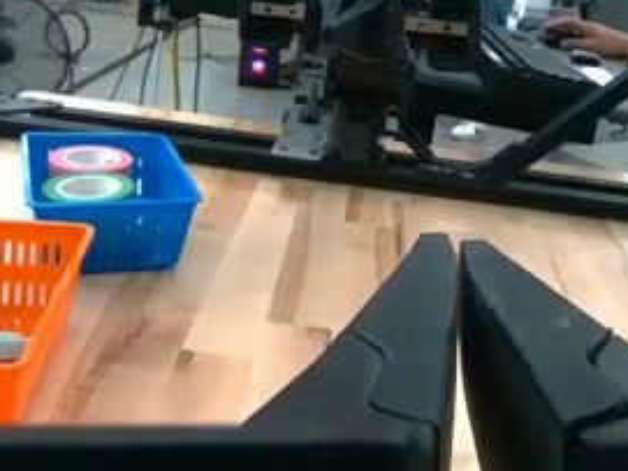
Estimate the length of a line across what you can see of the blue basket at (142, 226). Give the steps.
Physical size ≈ 11.0 cm
Edge pixels: (28, 203), (198, 203)
Size in pixels = 198 - 28 = 170 px
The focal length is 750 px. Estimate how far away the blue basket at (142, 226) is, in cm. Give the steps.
Distance = focal length * physical size / size in pixels = 750 * 11.0 / 170 = 48.5 cm
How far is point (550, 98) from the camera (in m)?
0.859
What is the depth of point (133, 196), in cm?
55.6
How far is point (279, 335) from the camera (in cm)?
46.4
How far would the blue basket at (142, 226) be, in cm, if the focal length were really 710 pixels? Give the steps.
Distance = focal length * physical size / size in pixels = 710 * 11.0 / 170 = 45.9 cm
